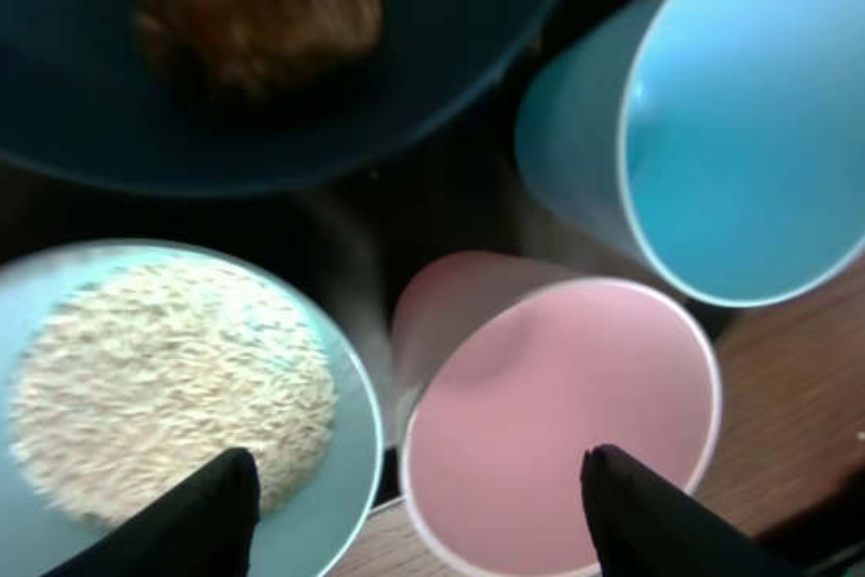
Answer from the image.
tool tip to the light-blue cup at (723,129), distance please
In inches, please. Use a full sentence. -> Distance from the claw tips to the light-blue cup at (723,129) is estimated at 5.2 in.
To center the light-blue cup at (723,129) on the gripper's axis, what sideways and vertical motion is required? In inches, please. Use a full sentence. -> Aligning the claw with the light-blue cup at (723,129) in gripper coordinates takes 3.5 in to the right and 1.9 in up.
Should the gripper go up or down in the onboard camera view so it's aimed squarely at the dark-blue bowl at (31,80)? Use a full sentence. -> In the camera picture, the vertical way to aim at the dark-blue bowl is up.
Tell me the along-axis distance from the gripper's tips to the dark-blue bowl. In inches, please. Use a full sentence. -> Projected onto the approach axis, the distance from the fingertips to the dark-blue bowl comes to 2.7 in.
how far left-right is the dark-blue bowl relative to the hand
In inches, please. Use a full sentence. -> Measured left/right from the fingertips, the dark-blue bowl sits 3.8 in to the left.
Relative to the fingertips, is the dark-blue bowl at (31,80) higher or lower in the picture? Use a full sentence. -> In the picture, the dark-blue bowl at (31,80) appears higher than the fingertips.
